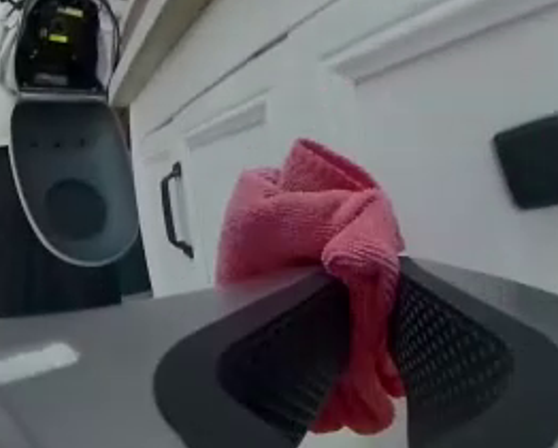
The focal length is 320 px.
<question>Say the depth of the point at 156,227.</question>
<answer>0.613 m</answer>
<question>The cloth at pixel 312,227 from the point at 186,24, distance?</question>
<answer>0.351 m</answer>
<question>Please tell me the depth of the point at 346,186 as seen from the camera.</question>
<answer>0.107 m</answer>
